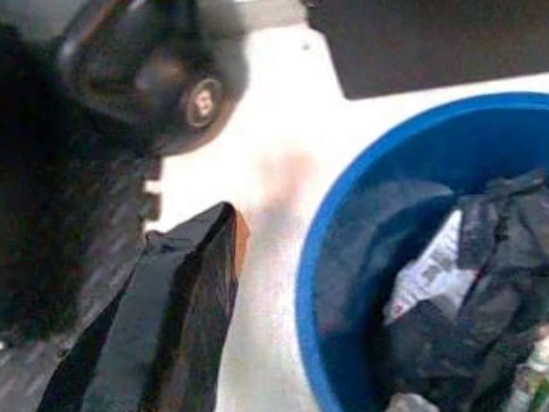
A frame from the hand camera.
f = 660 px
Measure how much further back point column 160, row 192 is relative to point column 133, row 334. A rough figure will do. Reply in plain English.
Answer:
The difference in camera distance, point column 160, row 192 minus point column 133, row 334, is 757 mm.
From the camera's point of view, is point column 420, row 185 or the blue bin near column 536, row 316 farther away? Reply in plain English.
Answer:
Of the blue bin near column 536, row 316 and point column 420, row 185, the one farther from the camera is point column 420, row 185.
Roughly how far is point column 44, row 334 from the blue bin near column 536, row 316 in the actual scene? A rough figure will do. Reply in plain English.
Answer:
The estimated distance from the blue bin near column 536, row 316 to point column 44, row 334 is 547 mm.
